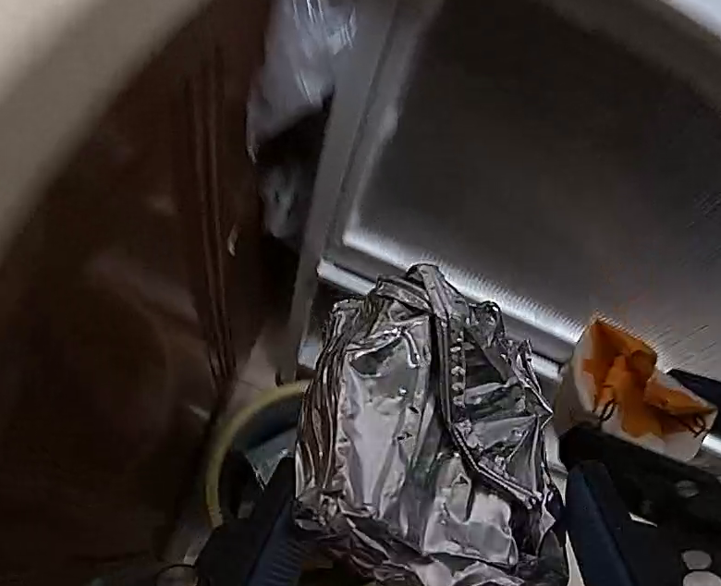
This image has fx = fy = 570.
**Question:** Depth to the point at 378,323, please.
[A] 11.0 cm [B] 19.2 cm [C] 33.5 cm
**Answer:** [A] 11.0 cm

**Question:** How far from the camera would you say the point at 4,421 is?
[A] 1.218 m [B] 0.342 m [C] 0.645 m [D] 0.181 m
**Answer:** [D] 0.181 m

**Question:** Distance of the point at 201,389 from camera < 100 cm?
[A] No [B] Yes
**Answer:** [B] Yes

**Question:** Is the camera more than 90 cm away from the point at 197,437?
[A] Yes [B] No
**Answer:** [B] No

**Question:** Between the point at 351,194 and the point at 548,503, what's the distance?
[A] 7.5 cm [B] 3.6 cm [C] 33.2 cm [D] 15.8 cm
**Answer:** [C] 33.2 cm

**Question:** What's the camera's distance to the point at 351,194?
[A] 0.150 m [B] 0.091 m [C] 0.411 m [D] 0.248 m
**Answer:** [C] 0.411 m

